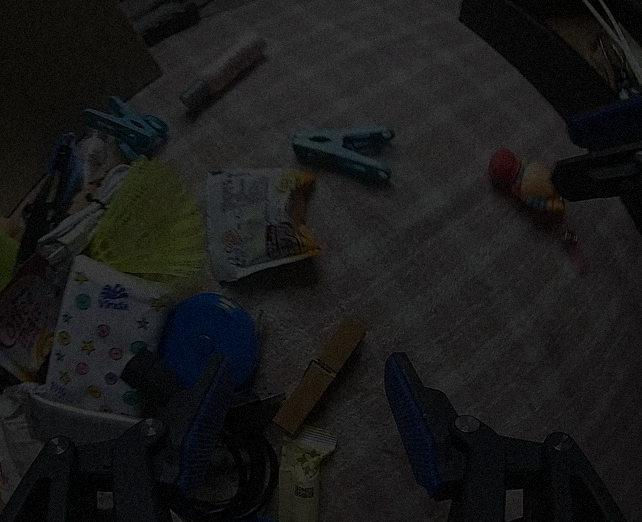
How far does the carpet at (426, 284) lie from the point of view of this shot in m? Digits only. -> 0.16
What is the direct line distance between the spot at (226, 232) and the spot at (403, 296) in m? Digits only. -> 0.10
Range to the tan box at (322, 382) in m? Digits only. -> 0.14
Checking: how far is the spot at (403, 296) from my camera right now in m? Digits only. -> 0.16
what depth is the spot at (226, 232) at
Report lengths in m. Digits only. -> 0.17
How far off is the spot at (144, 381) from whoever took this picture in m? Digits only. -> 0.13
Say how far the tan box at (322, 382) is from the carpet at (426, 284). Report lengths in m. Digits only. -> 0.07
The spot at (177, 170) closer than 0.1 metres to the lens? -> no
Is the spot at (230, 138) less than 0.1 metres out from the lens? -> no
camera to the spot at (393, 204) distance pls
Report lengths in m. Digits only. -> 0.17
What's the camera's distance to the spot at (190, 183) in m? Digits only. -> 0.19
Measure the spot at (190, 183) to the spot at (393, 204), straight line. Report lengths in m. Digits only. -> 0.12
